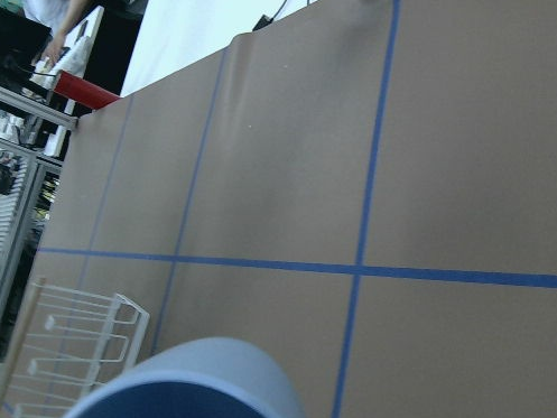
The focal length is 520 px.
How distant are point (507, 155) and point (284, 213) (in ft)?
0.959

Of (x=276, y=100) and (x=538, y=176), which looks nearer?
(x=538, y=176)

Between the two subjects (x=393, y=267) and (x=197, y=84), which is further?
(x=197, y=84)

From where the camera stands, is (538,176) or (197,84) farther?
(197,84)

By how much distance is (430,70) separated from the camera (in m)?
0.589

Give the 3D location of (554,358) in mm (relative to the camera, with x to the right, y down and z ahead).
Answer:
(212, 115, 402)

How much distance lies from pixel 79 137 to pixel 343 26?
0.978 metres

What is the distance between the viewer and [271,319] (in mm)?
642

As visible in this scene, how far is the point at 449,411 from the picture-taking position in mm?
449

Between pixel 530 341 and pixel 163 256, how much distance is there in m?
0.625

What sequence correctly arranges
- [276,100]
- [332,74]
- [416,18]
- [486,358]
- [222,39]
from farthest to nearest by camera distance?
[222,39] → [276,100] → [332,74] → [416,18] → [486,358]

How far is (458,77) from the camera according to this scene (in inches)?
21.92

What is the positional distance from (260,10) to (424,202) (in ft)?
2.191

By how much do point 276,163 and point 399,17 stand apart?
249mm

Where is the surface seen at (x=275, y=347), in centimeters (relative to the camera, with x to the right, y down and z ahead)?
(-0.4, 16.9, 62.9)

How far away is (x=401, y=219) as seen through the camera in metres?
0.552

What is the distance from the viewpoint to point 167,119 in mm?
1032

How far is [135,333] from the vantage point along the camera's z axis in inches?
34.00

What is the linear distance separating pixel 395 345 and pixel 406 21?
389 millimetres

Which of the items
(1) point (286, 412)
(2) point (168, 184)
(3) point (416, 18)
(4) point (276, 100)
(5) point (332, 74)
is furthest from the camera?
(2) point (168, 184)

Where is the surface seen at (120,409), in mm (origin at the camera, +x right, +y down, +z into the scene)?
(-54, 69, 178)

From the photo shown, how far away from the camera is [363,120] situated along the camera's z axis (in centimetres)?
63.3

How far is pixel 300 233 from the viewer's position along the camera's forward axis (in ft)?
2.127
